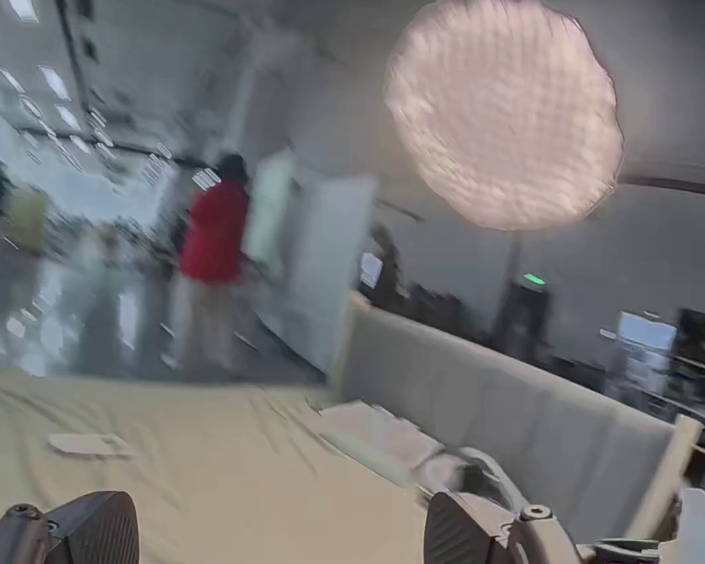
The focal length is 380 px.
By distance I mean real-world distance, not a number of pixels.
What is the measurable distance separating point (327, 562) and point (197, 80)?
27.546ft

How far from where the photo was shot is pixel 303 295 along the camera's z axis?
385.1cm

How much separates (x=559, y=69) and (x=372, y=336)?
1.077m

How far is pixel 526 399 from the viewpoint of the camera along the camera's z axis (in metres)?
0.845

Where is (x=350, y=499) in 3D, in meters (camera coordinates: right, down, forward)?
(0.010, 0.472, 0.734)

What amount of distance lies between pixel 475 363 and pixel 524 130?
30.01 inches

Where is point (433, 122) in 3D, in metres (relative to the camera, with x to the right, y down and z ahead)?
(0.307, -0.582, 1.305)

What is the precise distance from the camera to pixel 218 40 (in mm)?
5928

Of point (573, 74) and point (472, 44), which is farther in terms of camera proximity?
point (472, 44)

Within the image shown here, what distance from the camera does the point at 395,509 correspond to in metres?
0.737

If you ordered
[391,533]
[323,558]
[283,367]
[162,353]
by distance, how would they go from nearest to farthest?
[323,558] < [391,533] < [162,353] < [283,367]

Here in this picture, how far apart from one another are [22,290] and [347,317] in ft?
13.850

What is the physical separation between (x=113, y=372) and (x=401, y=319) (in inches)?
80.50

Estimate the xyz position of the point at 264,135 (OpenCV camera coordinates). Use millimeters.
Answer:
(-1448, -2598, 6198)

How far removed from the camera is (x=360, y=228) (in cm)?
315.3

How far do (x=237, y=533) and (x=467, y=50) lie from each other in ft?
4.665

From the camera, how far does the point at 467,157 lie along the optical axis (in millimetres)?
1305

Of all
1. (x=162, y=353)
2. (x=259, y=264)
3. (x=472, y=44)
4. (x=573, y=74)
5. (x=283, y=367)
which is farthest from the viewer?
(x=259, y=264)

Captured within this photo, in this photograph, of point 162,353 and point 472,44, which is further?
point 162,353

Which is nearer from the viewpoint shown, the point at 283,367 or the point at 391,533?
the point at 391,533

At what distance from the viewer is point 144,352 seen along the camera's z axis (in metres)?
2.703

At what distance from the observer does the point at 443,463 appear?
2.804 feet

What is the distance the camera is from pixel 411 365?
1.149 meters
